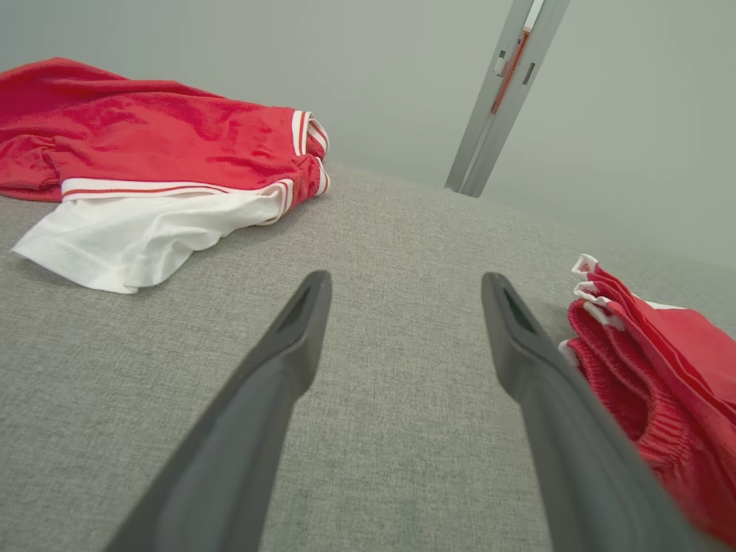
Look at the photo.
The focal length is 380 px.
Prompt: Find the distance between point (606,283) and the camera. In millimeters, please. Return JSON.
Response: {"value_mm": 221}

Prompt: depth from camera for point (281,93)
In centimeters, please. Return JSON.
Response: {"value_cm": 66.9}

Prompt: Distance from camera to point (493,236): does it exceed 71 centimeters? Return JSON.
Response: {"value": false}

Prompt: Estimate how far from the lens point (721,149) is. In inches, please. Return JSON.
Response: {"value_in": 25.2}

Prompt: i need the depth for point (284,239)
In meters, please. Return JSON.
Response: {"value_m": 0.280}

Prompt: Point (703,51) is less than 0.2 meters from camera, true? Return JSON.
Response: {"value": false}

